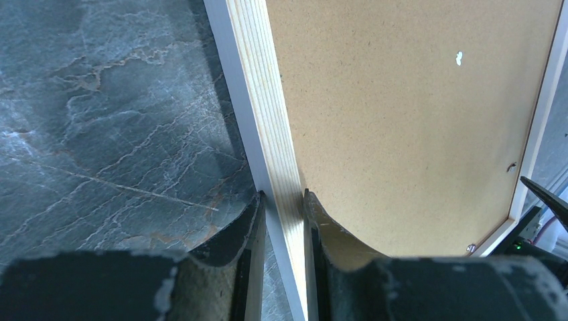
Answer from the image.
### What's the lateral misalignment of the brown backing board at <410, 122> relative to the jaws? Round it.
Roughly 8 cm right.

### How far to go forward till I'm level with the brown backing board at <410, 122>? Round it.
6 cm in the pointing direction.

